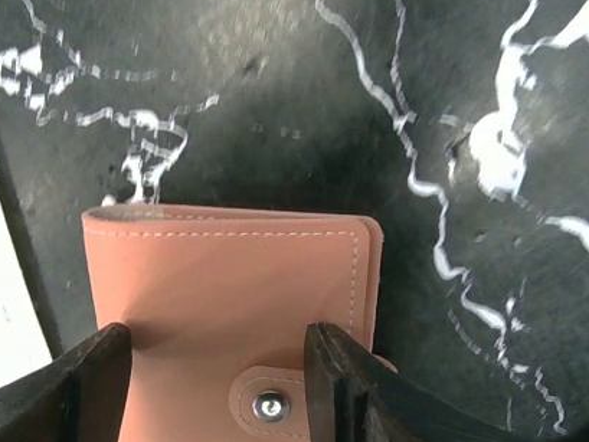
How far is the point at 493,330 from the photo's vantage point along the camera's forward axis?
15.7 cm

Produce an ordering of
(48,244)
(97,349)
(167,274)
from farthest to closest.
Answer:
(48,244) → (167,274) → (97,349)

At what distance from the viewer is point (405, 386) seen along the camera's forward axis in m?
0.100

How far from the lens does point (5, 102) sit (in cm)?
15.0

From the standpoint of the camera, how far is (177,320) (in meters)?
0.142

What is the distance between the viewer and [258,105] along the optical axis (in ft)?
0.469

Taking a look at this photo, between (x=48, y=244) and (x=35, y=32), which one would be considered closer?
(x=35, y=32)

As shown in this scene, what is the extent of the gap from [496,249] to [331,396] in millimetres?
67

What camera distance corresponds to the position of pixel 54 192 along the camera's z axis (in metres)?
0.157

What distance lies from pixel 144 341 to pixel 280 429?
4.4 centimetres

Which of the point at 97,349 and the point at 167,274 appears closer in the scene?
the point at 97,349

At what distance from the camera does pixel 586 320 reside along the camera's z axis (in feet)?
0.500

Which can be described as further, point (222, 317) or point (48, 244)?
point (48, 244)

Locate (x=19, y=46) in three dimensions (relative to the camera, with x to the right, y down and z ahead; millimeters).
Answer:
(-71, -45, 144)

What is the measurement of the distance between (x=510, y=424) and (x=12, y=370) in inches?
6.19

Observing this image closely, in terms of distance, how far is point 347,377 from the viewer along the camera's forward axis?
10.2cm

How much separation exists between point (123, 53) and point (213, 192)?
41 mm

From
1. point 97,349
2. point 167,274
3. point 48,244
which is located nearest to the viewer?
point 97,349

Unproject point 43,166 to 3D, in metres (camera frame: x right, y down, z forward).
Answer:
(-0.070, -0.015, 0.155)

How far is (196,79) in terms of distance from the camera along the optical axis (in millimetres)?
142

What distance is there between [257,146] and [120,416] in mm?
74

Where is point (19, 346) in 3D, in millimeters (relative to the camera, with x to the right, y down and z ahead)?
(-89, 40, 173)

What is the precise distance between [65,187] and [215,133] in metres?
0.047
